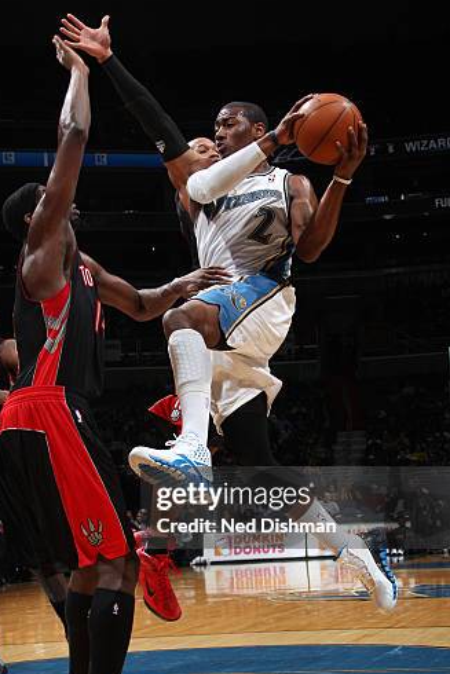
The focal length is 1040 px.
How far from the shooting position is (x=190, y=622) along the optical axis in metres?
9.26

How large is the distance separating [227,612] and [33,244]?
6.61 metres

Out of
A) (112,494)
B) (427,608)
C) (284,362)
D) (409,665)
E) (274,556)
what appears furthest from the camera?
(284,362)

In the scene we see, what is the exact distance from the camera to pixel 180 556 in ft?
58.3

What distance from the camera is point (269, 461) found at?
4767mm

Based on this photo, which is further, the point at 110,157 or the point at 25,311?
the point at 110,157

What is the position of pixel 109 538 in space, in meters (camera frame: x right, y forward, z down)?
(-0.46, 4.14, 0.81)

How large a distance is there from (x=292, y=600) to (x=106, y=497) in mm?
7150

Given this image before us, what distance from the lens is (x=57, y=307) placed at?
420 cm

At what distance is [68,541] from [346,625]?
4873 mm

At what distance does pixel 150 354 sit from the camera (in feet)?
91.9

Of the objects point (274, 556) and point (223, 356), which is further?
point (274, 556)

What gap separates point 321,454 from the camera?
78.3 feet

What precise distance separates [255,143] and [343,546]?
2.01 meters

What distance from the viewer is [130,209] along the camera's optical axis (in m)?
31.2

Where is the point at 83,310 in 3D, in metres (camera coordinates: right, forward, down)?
(-0.59, 4.31, -0.11)

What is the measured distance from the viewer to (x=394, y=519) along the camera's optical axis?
1947 cm

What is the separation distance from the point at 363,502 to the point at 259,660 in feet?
45.8

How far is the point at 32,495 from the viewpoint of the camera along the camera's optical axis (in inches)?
166

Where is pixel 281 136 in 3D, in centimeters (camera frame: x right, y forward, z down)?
(23, 427, -82)

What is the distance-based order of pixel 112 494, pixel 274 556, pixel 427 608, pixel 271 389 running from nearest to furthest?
pixel 112 494
pixel 271 389
pixel 427 608
pixel 274 556

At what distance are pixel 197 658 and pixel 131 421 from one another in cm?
1886

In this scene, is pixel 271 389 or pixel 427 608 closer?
pixel 271 389
